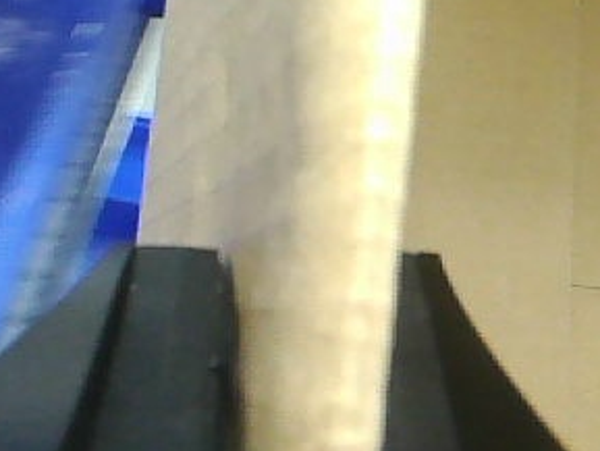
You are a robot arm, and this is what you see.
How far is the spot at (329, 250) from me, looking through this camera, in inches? Close to 3.4 in.
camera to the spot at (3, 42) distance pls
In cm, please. Roughly 74.3 cm.
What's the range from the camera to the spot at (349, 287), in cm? Roughly 8.4 cm from the viewpoint.
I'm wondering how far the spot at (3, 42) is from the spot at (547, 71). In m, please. Roughly 0.499 m in a straight line.
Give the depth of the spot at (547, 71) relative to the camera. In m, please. It's about 0.355 m away.
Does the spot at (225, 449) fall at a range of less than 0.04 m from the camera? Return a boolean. false
